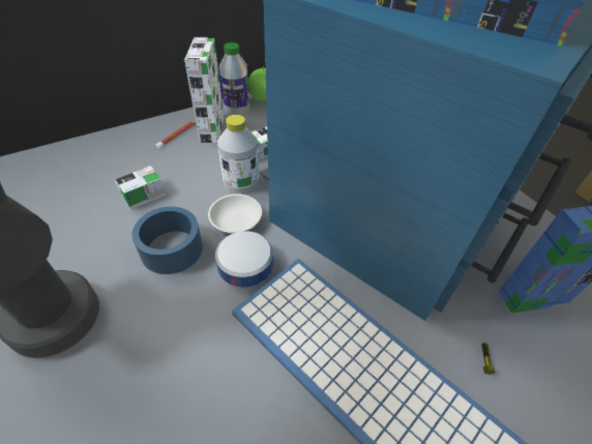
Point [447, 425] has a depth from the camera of 0.434 metres.
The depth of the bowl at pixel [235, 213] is 0.664 metres.
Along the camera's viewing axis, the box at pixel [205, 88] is 0.714 metres out.
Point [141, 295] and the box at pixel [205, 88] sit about 0.388 metres from each other.
